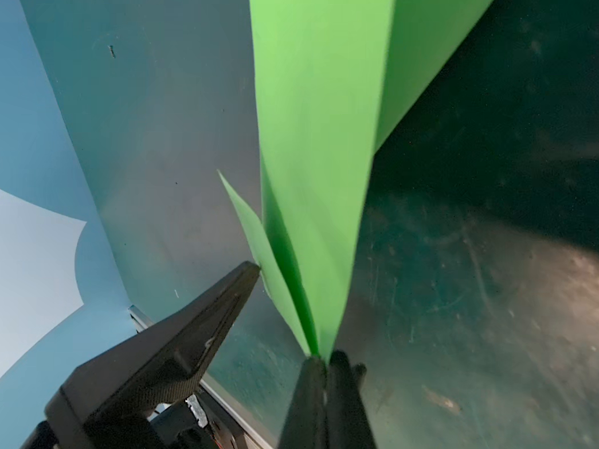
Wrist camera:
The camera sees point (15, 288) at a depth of 0.635 m.
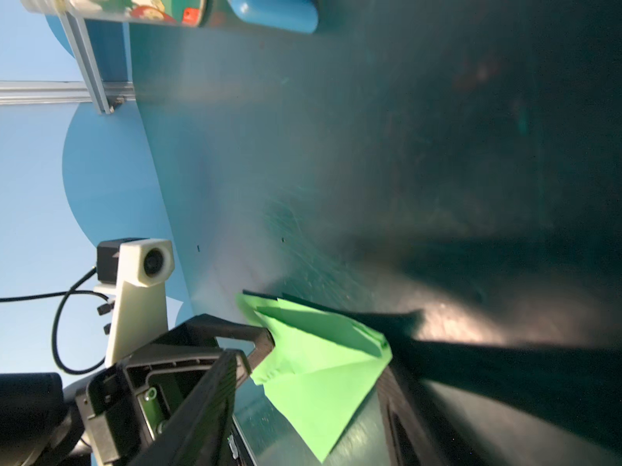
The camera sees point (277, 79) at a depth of 0.105 m.
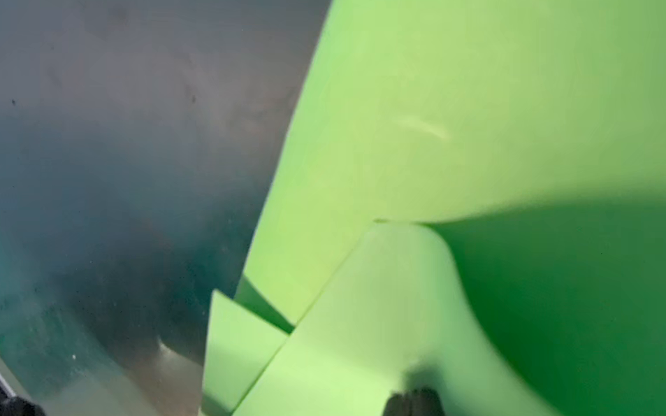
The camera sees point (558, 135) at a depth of 0.058 m.
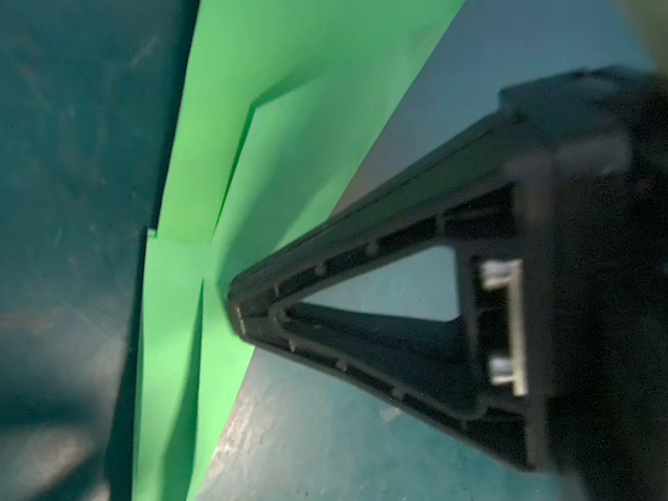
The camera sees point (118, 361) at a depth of 0.103 m.
